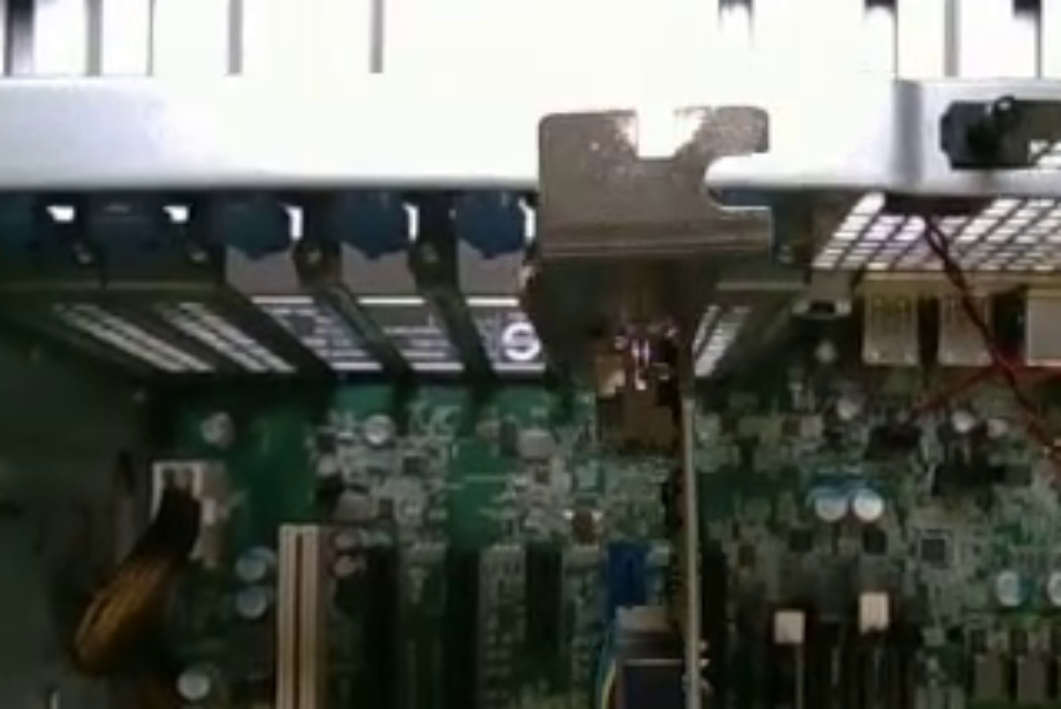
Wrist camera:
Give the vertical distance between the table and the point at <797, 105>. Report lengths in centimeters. About 17.5 cm
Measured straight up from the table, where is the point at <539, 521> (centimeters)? About 2.6 cm
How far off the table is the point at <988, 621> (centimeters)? About 2.7 cm
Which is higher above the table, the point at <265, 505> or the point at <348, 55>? The point at <265, 505>
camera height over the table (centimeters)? About 36.0 cm
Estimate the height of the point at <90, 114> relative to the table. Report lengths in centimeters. About 17.5 cm
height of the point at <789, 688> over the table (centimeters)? About 3.2 cm
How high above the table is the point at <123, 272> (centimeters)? About 13.4 cm
